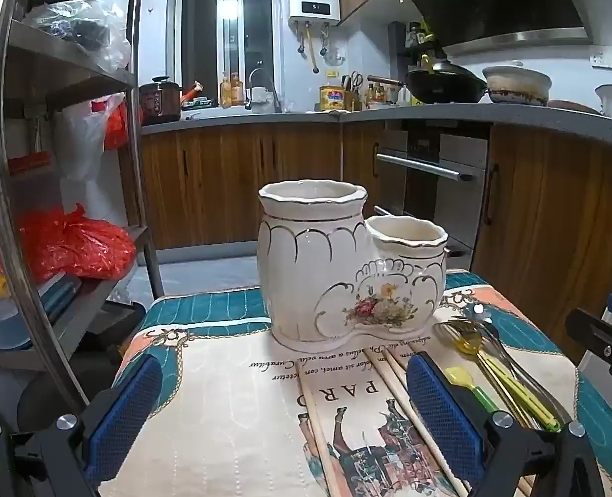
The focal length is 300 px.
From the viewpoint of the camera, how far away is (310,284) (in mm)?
216

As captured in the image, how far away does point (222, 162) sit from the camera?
1.484 m

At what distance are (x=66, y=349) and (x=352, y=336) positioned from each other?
0.379m

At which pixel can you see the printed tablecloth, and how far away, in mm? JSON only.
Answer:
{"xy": [235, 424], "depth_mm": 175}

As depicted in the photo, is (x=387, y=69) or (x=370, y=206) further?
(x=387, y=69)

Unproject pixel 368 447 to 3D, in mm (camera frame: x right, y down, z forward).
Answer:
(43, 125, 159)

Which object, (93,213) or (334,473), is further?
(93,213)

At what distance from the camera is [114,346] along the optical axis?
62.7 centimetres

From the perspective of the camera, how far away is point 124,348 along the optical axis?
2.151 feet

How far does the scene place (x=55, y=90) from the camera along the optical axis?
44.1 cm

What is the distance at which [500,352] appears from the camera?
0.238m

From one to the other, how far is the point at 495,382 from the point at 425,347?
0.076 meters

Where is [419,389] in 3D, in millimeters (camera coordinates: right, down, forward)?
(42, 49, 95)

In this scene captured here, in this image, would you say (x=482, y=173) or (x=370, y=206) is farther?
(x=370, y=206)

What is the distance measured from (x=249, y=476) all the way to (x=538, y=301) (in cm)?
62.9

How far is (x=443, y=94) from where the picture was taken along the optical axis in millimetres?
1006

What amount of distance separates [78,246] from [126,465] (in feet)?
1.455

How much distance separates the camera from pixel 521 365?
8.57 inches
